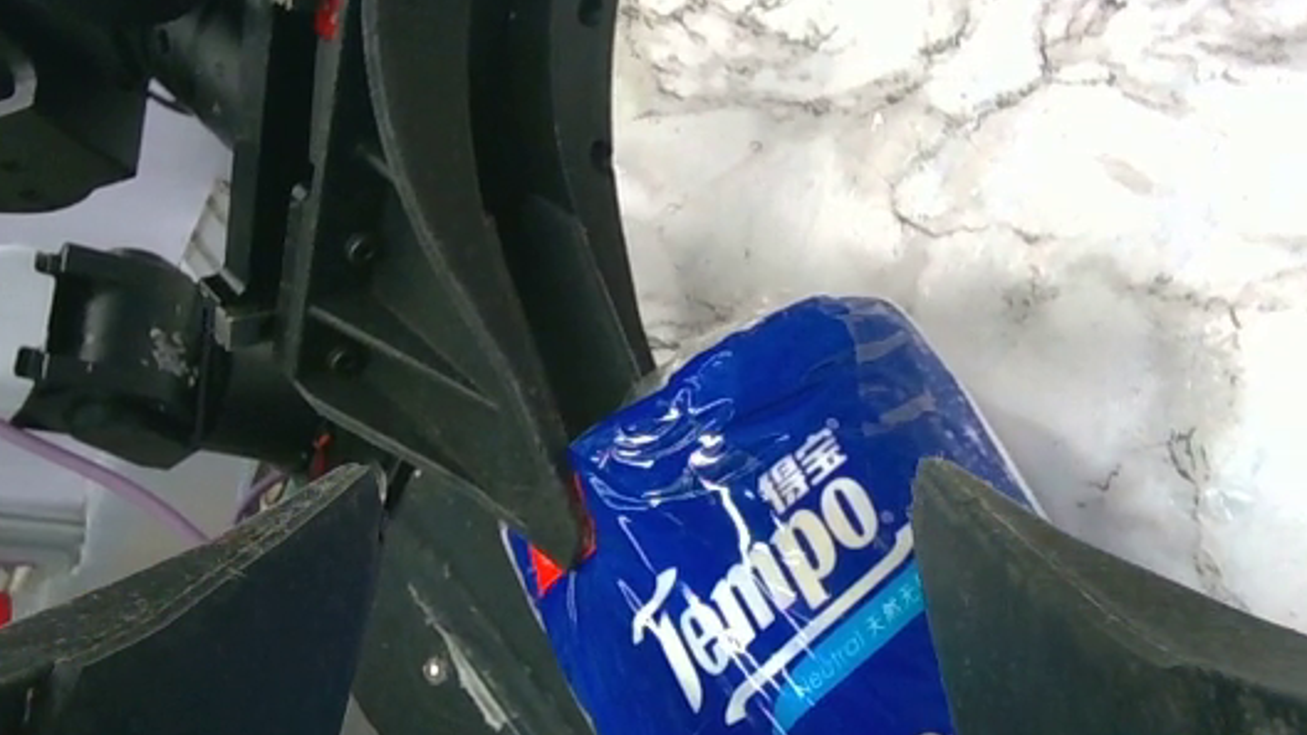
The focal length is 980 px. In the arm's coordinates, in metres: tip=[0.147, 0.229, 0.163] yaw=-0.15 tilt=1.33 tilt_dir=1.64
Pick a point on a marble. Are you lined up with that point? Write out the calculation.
Marble: pixel (1063, 55)
Where the gripper would land, going straight down: (782, 520)
Offset right in the picture: about 0.031 m
Offset up in the picture: about 0.150 m
Picture right, in the arm's axes = (cos(yaw), sin(yaw)) = (cos(-0.15), sin(-0.15)) = (0.989, -0.149)
Picture up, in the arm's axes = (-sin(yaw), cos(yaw)) = (0.149, 0.989)
Move = offset right * picture right + offset up * picture up = 0.031 * (0.989, -0.149) + 0.150 * (0.149, 0.989) = (0.053, 0.144) m
Goal = tip + move = (0.147, 0.229) + (0.053, 0.144) = (0.200, 0.373) m
Distance to move = sqrt(0.053^2 + 0.144^2) = 0.153 m
Lined up (within 0.02 m)? 0.153 >= 0.02, so no
